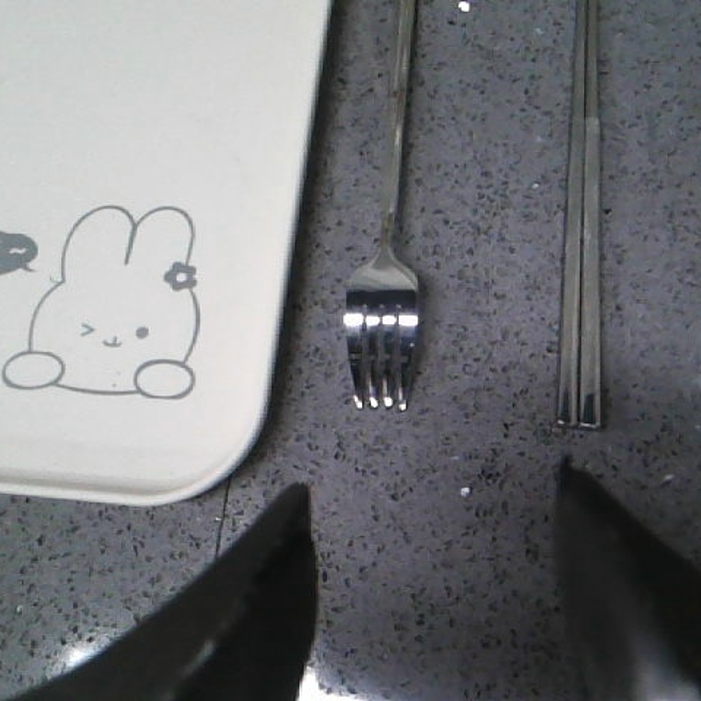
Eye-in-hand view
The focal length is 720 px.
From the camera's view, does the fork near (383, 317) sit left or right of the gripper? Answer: left
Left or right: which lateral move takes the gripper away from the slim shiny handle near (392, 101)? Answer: right
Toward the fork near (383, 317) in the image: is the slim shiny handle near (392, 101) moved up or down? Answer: down
